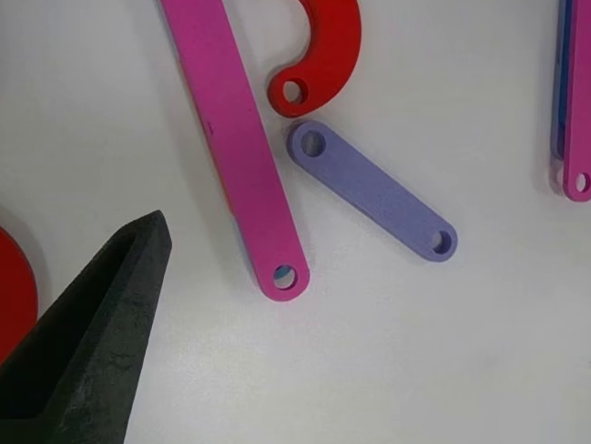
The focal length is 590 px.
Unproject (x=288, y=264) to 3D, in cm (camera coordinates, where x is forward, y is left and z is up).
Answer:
(22.4, 0.2, -1.6)

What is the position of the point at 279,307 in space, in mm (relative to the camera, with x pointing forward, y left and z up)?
(235, 6, -34)

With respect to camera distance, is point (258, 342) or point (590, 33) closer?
point (258, 342)

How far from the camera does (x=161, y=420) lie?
0.223 meters

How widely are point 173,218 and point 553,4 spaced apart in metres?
0.199

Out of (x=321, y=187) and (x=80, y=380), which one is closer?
(x=80, y=380)

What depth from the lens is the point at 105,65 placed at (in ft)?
0.692

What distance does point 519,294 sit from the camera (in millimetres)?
273

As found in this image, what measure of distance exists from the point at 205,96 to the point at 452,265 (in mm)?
129

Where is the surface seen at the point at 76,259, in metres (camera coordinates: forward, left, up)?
(0.211, 0.075, -0.013)

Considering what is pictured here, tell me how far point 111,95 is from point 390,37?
112 millimetres

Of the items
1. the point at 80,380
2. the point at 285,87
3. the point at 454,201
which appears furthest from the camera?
the point at 454,201

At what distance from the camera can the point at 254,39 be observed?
226 millimetres

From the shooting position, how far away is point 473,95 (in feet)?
0.846

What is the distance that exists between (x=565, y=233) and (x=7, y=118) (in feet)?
0.795

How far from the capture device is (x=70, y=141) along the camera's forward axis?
20.9 cm

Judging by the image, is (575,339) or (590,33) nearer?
(590,33)

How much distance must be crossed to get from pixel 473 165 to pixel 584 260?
83mm

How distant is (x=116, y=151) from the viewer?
0.214 m

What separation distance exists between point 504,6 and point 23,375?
25.0 centimetres

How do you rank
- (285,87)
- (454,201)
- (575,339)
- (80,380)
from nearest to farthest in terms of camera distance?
(80,380)
(285,87)
(454,201)
(575,339)

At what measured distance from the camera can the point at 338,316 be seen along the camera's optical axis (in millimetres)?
243

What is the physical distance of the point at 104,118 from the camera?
0.695ft
